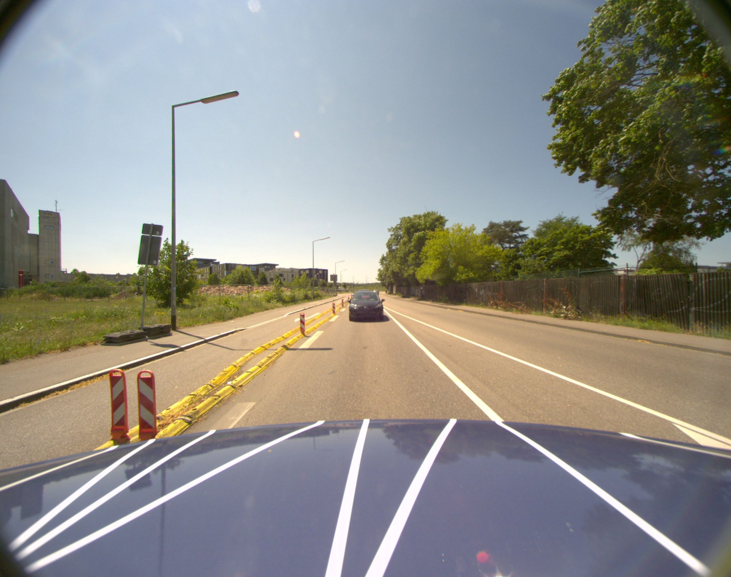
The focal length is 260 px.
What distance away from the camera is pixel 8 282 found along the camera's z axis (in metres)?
51.1

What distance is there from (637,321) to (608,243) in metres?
62.2

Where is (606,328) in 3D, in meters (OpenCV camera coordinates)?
(9.54, 1.48, 10.23)

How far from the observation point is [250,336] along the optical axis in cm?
953

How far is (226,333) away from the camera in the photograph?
960cm

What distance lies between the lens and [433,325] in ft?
37.6

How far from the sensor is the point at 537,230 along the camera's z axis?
66.3 m

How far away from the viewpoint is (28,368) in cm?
536

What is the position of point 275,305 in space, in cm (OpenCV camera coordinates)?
(-761, 116, 2149)

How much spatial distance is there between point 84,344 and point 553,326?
15978 millimetres

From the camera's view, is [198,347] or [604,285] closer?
[198,347]

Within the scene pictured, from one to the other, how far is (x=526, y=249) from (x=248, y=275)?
2982 inches

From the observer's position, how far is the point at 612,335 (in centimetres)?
883

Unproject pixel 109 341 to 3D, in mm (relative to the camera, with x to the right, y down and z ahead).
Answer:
(-6816, 1337, 6783)

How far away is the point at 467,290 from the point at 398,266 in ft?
45.3

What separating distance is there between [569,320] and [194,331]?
652 inches

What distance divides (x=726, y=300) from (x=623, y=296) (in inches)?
110

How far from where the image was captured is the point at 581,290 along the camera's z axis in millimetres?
12298

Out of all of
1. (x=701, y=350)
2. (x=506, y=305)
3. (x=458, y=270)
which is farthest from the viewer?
(x=458, y=270)

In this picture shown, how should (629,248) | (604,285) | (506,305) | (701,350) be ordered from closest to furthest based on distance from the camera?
1. (701,350)
2. (604,285)
3. (506,305)
4. (629,248)

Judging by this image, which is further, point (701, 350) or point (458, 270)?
point (458, 270)

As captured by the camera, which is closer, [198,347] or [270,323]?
[198,347]

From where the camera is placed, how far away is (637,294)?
994 cm
